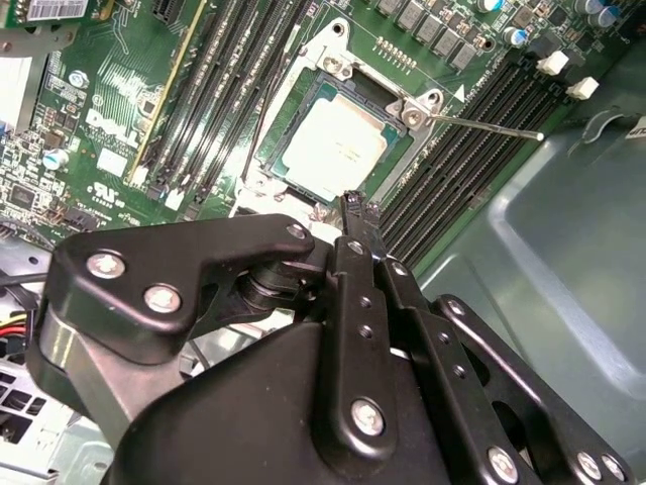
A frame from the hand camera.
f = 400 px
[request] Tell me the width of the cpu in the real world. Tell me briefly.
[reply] 1.7 in
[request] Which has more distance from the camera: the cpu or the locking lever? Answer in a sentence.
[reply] The cpu is farther.
